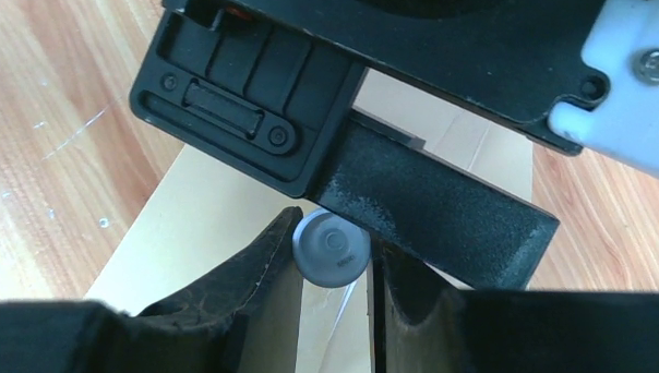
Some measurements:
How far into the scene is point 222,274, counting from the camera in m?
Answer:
0.096 m.
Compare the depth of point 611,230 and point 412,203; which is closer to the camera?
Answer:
Point 412,203.
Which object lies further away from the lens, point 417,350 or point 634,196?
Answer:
Point 634,196.
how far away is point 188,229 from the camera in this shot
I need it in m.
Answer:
0.174 m.
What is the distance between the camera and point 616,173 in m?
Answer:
0.242 m.
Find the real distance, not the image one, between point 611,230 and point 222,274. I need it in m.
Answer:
0.219 m.
